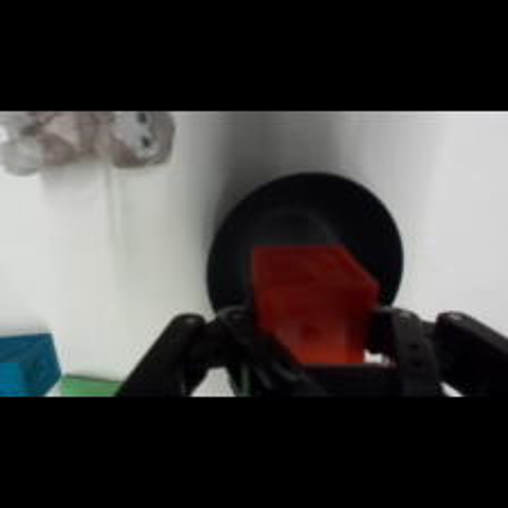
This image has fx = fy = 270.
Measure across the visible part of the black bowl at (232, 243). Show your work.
Physical span: about 16.1 cm
Edge pixels: (212, 243), (400, 235)
Span in the image = sqrt((400 - 212)^2 + (243 - 235)^2) = 188 px
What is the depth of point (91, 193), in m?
0.27
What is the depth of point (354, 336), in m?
0.13
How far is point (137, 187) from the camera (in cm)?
27.0
